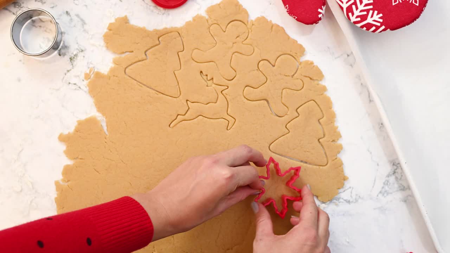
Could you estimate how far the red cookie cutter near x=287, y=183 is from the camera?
That's 52.5 centimeters.

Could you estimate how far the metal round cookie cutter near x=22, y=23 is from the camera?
That's 53.3 centimeters.

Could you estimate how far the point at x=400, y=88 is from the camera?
That's 55.1 centimeters.

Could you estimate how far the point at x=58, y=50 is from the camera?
That's 53.9 centimeters.

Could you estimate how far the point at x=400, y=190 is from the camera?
That's 54.1 centimeters.

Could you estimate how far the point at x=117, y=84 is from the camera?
That's 52.8 centimeters.

